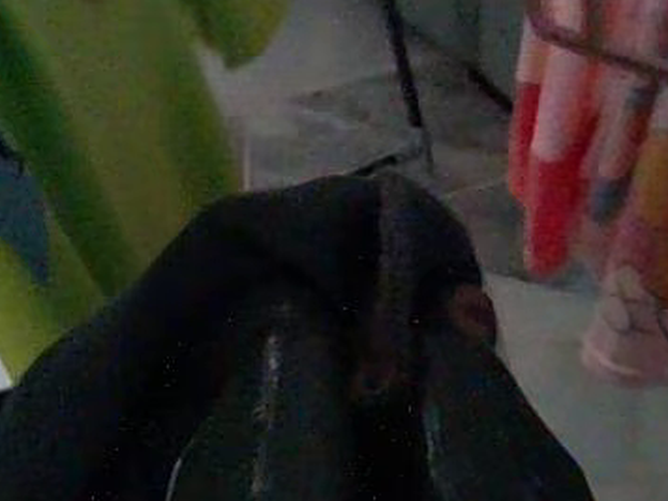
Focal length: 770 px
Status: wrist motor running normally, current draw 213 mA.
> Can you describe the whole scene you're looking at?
The view is dim and blurry, with a large black item filling the lower middle. Yellow-green cloth hangs on the left, and red, pink and white items hang on the right. Behind them are a greyish floor and a thin dark frame or stand.
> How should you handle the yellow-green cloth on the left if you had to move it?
Pinch a fold and lift gently.
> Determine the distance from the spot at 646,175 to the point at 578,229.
109 mm.
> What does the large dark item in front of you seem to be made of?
It seems to be made of soft black fabric.
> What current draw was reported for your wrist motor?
213 mA
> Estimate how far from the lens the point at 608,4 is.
470 mm.
